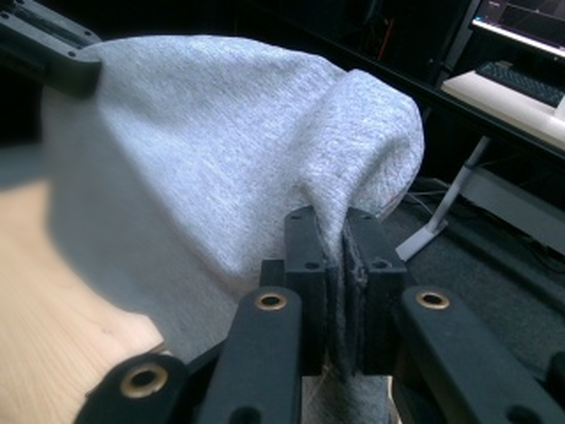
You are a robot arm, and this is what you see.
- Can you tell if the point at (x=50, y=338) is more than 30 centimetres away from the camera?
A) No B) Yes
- B
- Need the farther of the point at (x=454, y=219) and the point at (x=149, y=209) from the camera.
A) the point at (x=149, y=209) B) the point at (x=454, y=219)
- B
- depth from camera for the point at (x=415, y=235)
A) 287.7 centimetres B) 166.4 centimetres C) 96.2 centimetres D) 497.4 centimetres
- B
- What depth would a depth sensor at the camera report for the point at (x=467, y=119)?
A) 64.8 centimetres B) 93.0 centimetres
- B
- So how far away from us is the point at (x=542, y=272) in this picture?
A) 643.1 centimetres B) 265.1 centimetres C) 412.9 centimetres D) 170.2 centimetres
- D
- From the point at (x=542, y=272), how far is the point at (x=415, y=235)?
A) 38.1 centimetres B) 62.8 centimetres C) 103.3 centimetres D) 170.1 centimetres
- B
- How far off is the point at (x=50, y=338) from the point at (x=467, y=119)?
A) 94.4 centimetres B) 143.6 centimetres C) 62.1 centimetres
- A
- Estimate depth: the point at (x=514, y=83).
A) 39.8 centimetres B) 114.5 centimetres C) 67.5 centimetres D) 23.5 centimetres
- B
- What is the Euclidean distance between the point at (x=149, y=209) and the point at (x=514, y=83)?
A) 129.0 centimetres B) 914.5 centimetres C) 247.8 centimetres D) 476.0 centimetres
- A
